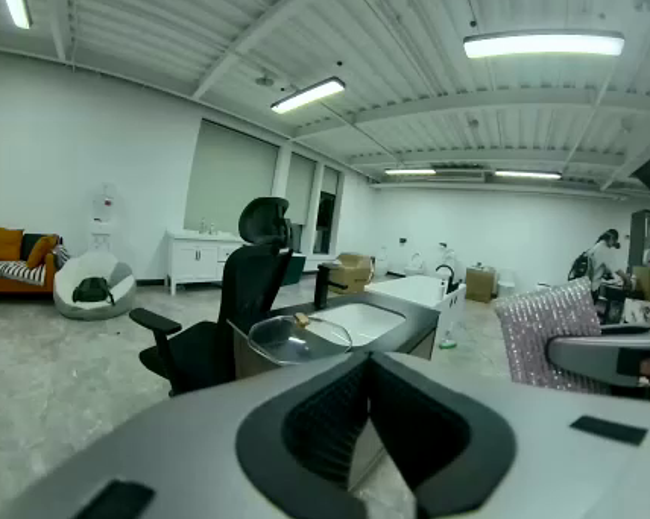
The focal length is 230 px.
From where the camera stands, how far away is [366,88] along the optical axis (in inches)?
93.89

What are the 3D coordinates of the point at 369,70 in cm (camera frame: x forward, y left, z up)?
(201.7, -41.5, 208.8)

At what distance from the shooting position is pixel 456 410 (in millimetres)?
56

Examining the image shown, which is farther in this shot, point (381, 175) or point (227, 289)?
point (381, 175)

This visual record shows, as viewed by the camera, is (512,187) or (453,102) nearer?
(453,102)

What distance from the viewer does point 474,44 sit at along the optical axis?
100.5 cm

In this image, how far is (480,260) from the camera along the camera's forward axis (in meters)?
4.204

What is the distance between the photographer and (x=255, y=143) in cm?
387.6

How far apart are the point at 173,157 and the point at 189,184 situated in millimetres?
464

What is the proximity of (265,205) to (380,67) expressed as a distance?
7.435 ft

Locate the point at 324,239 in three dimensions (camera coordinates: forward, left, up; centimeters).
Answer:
(538.8, 2.5, 48.0)

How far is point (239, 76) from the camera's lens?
2452mm

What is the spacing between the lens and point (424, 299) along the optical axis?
1.908 metres

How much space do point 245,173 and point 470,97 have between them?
3.648 meters

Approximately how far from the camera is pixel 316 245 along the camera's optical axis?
17.545 feet

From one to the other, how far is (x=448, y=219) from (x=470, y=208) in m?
0.536
